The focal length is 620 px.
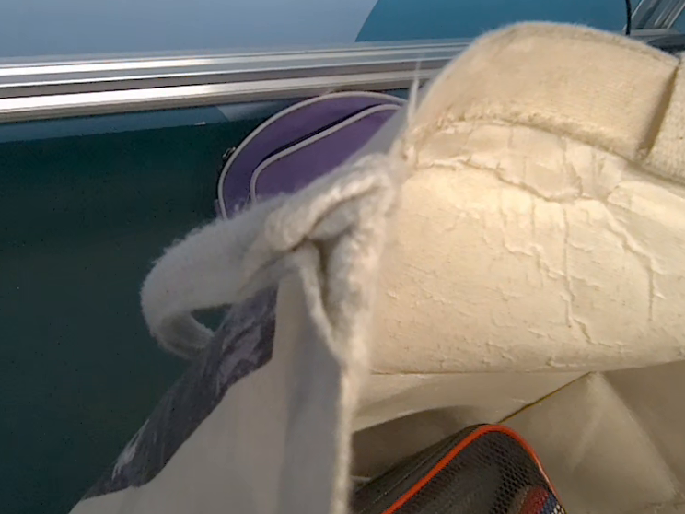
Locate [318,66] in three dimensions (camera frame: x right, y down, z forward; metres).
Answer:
(-0.023, -0.155, 0.531)

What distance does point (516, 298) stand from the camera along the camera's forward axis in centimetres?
18.5

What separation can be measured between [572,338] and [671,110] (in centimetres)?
7.2

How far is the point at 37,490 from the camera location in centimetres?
32.2

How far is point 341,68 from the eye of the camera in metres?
0.545

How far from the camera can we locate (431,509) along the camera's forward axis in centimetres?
28.0

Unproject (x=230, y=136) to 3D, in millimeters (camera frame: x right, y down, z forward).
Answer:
(-97, -96, 519)

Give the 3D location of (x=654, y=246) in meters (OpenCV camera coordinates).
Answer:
(0.084, -0.003, 0.174)

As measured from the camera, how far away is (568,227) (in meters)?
0.170

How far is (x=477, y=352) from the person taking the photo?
200 mm

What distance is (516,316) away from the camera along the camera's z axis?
0.190 m

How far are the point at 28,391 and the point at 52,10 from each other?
252 mm

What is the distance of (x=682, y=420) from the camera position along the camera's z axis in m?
0.260

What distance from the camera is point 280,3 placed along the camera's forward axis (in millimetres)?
512
